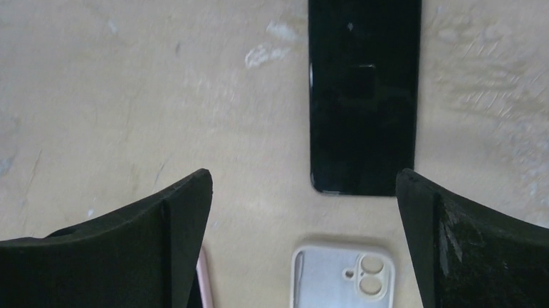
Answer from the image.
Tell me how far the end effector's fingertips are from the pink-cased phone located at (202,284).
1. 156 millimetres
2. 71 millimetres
1

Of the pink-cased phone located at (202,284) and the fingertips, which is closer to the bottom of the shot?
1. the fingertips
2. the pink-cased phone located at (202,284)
2

